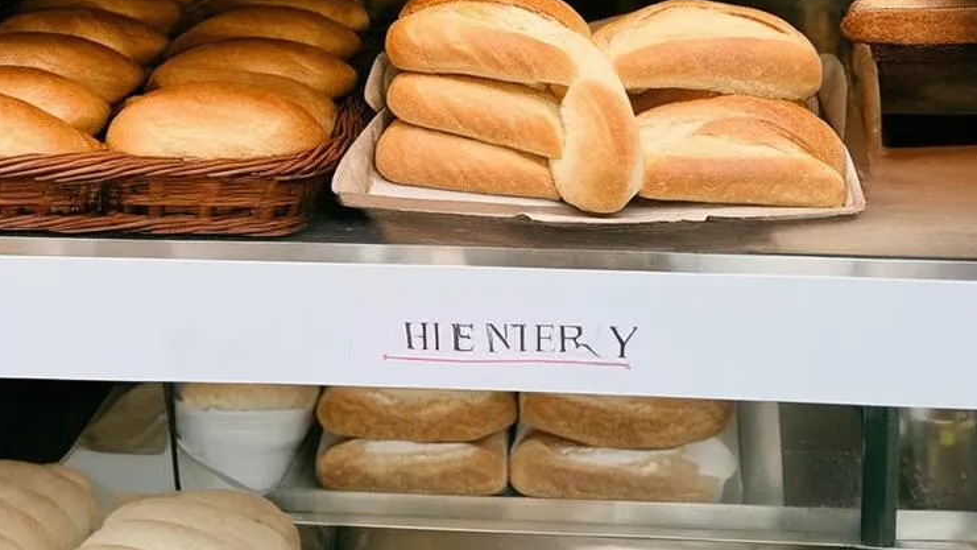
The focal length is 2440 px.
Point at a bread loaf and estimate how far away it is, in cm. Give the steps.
Pixel: (710, 52)
Edge pixels: (593, 36), (820, 62)
Size in pixels = √((820 - 593)² + (62 - 36)²) = 228 px
Real size ≈ 16.0 cm
Depth = focal length · real size / size in pixels = 2440 · 16.0 / 228 = 171.2 cm
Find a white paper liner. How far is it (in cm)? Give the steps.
Pixel: (466, 205)
Edge pixels: (332, 183), (858, 176)
Size in pixels = √((858 - 332)² + (183 - 176)²) = 526 px
Real size ≈ 35.7 cm
Depth = focal length · real size / size in pixels = 2440 · 35.7 / 526 = 165.6 cm
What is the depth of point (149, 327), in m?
1.606
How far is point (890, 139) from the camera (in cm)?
182.5
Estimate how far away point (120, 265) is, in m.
1.605
